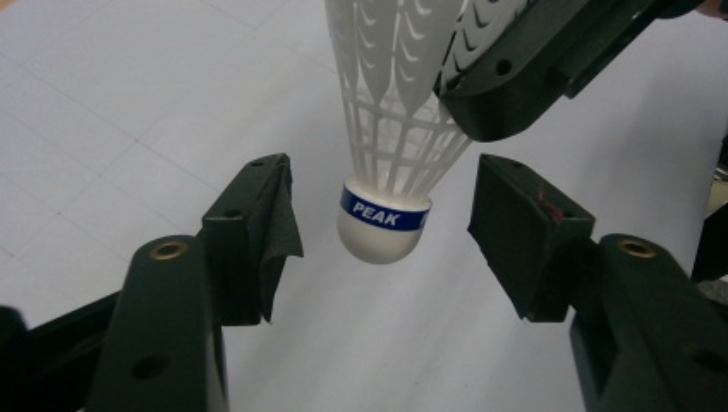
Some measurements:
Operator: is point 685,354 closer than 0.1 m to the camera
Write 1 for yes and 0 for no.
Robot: 1
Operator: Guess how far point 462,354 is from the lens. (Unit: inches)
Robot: 8.1 in
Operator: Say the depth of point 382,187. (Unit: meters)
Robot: 0.095 m
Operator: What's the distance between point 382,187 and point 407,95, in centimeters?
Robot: 2.6 cm
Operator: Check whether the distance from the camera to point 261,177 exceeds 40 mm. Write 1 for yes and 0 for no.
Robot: 1
